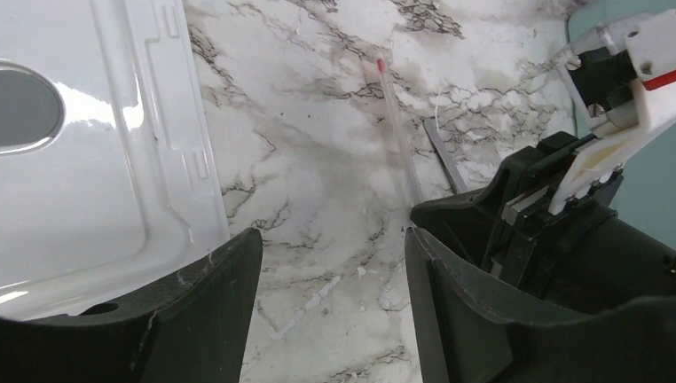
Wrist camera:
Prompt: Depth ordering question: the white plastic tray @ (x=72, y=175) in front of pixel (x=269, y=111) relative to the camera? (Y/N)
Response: Y

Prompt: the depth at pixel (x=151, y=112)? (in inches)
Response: 7.6 in

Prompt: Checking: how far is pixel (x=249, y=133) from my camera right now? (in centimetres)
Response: 23.2 cm

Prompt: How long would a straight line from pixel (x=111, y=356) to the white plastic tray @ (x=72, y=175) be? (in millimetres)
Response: 156 mm

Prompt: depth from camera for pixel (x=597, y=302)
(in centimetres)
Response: 16.0 cm

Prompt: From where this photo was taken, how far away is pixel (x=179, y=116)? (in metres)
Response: 0.201 m

